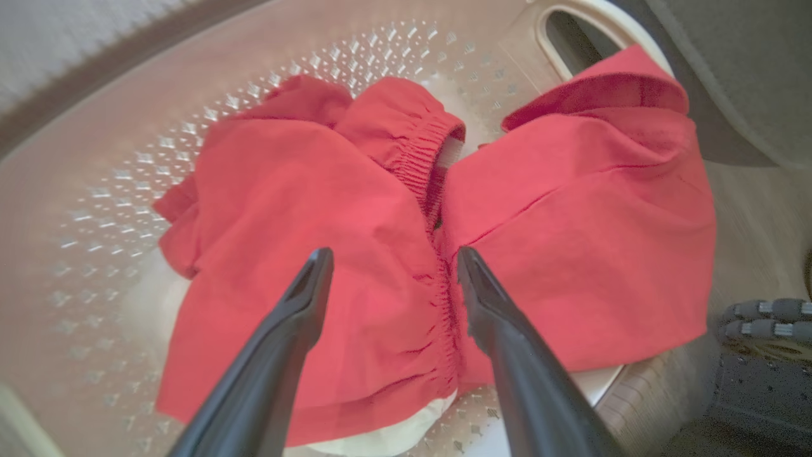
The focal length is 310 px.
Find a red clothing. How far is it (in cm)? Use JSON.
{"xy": [576, 200], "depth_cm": 13.7}
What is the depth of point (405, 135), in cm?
16.3
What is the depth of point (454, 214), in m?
0.165
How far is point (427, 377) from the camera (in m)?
0.148
